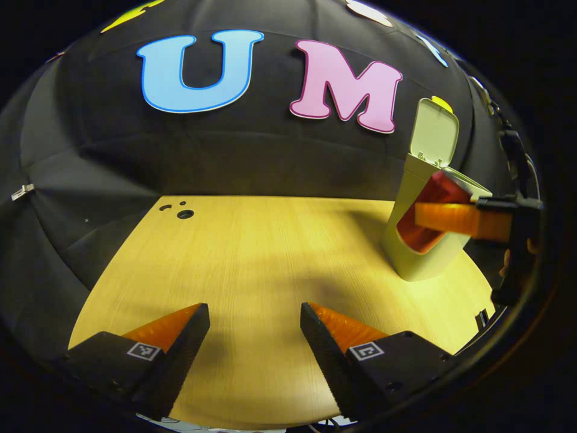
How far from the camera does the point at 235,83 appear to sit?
36.4 cm

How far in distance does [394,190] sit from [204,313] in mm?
766

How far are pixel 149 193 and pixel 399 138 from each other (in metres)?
0.880

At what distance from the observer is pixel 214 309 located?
28.0 centimetres

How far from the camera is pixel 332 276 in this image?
396mm

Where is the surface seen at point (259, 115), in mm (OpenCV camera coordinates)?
(-64, -308, 445)

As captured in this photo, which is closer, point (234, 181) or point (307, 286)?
point (307, 286)

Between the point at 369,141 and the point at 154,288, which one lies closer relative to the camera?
the point at 154,288

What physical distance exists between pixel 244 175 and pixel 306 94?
33.9 cm

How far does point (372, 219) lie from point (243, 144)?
510 millimetres

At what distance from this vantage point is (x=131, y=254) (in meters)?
0.339

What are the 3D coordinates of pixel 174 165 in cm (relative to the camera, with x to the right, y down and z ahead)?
(-33.9, -18.1, 49.0)

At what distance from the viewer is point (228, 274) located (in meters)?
0.361

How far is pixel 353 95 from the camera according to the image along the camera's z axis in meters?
0.429

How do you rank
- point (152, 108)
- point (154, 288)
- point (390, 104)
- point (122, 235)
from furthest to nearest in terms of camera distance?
point (122, 235) → point (390, 104) → point (152, 108) → point (154, 288)

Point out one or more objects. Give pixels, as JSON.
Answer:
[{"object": "can", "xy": [421, 237]}, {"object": "bin", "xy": [421, 267]}]

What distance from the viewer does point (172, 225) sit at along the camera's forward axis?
0.471 meters

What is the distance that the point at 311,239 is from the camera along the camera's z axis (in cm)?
50.8
